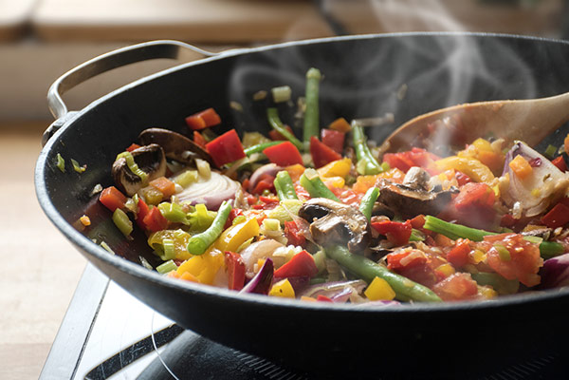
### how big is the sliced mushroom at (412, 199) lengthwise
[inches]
1.6 in.

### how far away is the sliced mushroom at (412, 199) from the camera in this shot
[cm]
51.6 cm.

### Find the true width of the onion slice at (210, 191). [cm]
2.3 cm.

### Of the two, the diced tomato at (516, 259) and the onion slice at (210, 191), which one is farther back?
The onion slice.

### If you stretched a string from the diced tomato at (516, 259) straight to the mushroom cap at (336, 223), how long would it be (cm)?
9.3 cm.

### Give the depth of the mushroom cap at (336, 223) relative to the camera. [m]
0.478 m.

